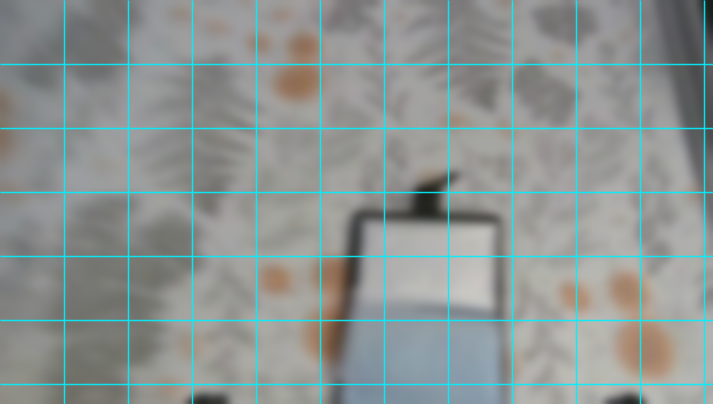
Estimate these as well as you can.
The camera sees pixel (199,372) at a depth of 34.5 cm.
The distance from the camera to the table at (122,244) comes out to 39.3 cm.
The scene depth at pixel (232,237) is 39.3 cm.
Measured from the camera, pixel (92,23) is 50.4 cm away.
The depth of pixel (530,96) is 45.0 cm.
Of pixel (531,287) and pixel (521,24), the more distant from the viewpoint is pixel (521,24).
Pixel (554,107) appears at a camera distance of 44.3 cm.
